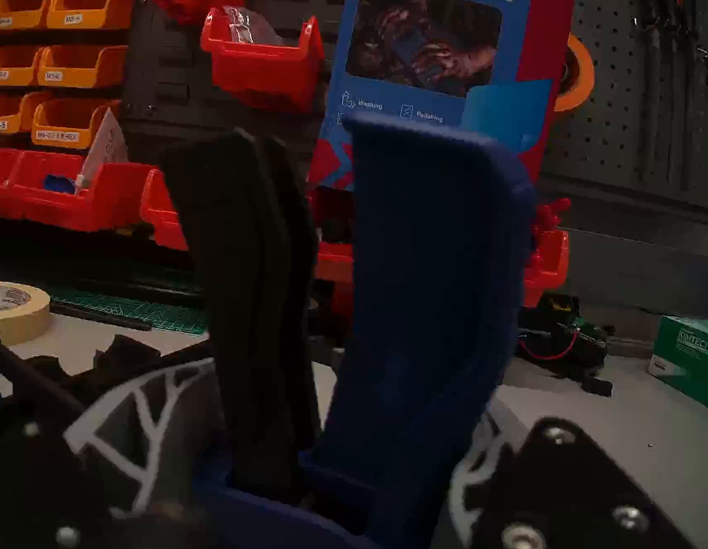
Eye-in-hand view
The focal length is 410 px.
- sensor-to-point at (x=223, y=327) distance: 3.2 in
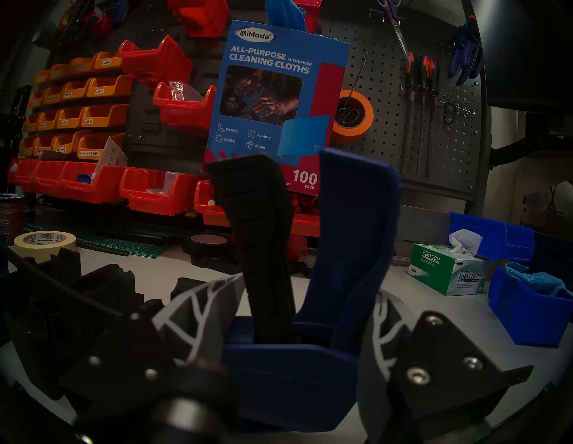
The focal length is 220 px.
- sensor-to-point at (x=448, y=42) distance: 18.3 in
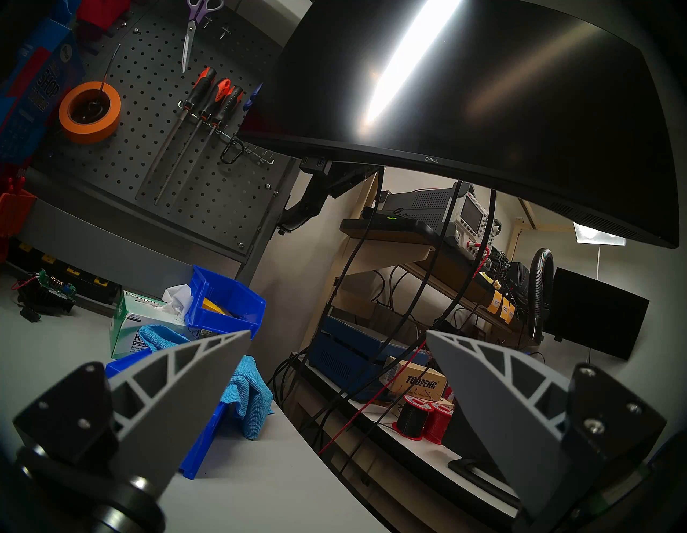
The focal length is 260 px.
- sensor-to-point at (x=106, y=269) distance: 16.4 in
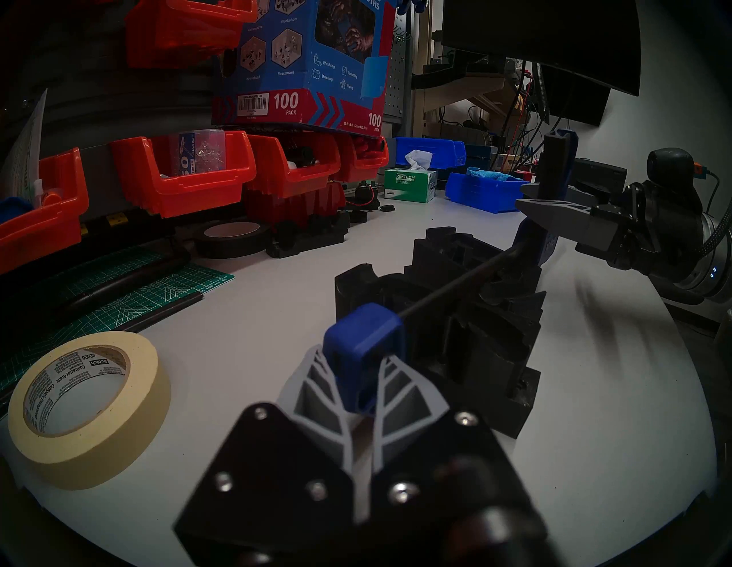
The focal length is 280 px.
- sensor-to-point at (x=291, y=260) distance: 14.0 in
